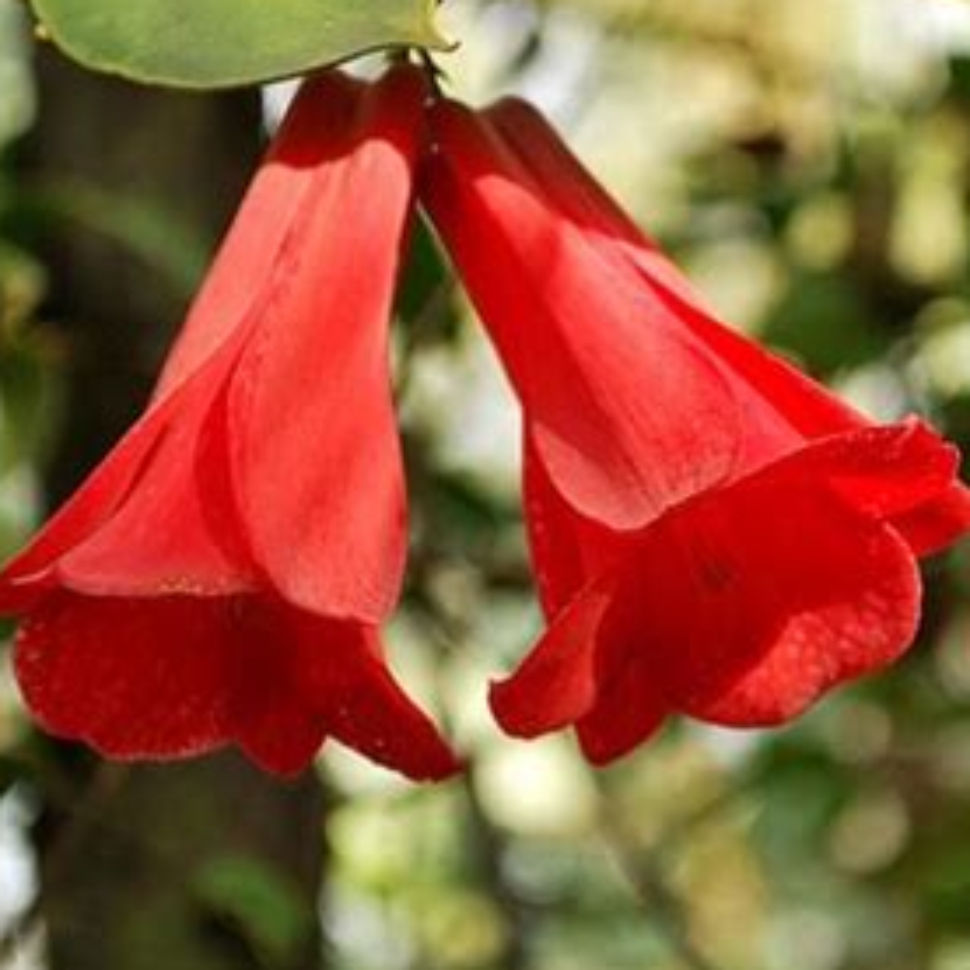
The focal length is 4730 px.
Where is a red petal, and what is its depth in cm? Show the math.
Pixel: (334, 379)
Endpoints: (313, 611), (376, 85)
Apparent size = √((376 − 313)² + (611 − 85)²) = 530 px
Physical size ≈ 6.0 cm
Depth = focal length × physical size / apparent size = 4730 × 6.0 / 530 = 53.5 cm
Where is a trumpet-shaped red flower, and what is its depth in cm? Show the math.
Pixel: (253, 485)
Endpoints: (162, 758), (372, 85)
Apparent size = √((372 − 162)² + (758 − 85)²) = 705 px
Physical size ≈ 8.1 cm
Depth = focal length × physical size / apparent size = 4730 × 8.1 / 705 = 54.3 cm
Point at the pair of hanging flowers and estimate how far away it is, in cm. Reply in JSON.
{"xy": [618, 474], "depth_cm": 53.5}
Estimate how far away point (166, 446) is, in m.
0.535
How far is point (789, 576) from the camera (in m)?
0.555
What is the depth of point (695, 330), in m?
0.555
